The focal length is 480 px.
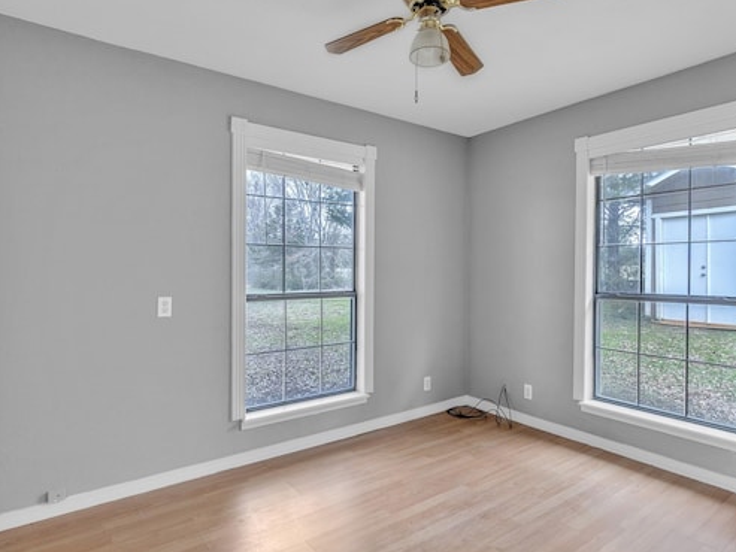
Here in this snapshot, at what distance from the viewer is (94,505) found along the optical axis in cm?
258

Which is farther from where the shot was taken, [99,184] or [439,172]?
[439,172]

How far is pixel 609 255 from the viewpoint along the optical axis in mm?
3258

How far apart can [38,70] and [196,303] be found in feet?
4.56

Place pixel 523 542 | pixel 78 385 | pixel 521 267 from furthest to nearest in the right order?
1. pixel 521 267
2. pixel 78 385
3. pixel 523 542

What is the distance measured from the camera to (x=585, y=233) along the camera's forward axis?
3294 mm

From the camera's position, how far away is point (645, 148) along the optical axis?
9.72 ft

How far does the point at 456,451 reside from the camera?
127 inches

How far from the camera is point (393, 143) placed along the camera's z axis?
12.4 feet

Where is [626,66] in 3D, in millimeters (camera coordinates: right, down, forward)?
(1521, -1230, 2726)

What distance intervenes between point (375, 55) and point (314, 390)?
2.26m

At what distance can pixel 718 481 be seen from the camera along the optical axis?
2.57m

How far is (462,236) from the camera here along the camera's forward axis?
167 inches

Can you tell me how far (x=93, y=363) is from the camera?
2.60 metres

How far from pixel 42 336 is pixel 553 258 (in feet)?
10.6

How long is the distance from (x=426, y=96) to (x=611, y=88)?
1221mm

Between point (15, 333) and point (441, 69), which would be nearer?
point (15, 333)

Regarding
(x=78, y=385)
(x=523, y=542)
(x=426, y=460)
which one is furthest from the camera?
(x=426, y=460)

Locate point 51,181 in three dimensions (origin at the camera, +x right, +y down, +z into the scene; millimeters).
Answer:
(-1578, -473, 2517)

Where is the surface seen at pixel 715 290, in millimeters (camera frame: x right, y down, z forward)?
(2068, 84, 2689)

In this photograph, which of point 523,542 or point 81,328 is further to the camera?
point 81,328

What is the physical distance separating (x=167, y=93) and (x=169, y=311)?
125 cm

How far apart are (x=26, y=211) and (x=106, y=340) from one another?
0.74 metres
